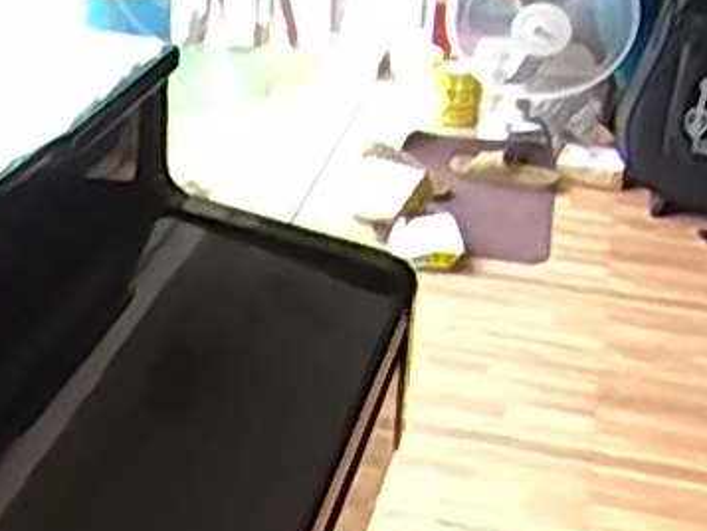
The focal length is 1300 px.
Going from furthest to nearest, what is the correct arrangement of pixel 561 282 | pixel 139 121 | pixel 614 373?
1. pixel 561 282
2. pixel 614 373
3. pixel 139 121

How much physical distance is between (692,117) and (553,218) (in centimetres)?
33.8

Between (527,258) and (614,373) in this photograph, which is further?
(527,258)

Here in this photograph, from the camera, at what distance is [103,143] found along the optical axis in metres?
0.873

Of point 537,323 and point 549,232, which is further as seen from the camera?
point 549,232

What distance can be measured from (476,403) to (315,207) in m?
0.917

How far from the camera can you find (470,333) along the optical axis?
7.575ft

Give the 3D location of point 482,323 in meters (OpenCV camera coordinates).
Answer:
(0.229, 0.104, 2.333)

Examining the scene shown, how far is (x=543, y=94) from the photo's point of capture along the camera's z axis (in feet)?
9.371

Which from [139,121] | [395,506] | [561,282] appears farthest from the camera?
[561,282]

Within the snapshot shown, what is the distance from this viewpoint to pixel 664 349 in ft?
7.233

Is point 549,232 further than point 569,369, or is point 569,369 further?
point 549,232

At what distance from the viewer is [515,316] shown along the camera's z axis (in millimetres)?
2348

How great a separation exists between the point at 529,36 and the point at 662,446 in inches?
41.33

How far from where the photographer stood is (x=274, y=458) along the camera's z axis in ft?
3.227

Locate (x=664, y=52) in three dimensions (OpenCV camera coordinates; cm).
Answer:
(60.7, -41.6, 257.2)

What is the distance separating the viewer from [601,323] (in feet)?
7.654

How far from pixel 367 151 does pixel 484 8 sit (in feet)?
1.377

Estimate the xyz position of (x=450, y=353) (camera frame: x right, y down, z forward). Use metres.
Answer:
(0.168, 0.153, 2.265)

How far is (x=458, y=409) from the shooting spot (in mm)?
2087

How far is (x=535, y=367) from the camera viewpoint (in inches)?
87.00

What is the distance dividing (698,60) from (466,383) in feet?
2.616

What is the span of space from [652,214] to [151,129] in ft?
6.165
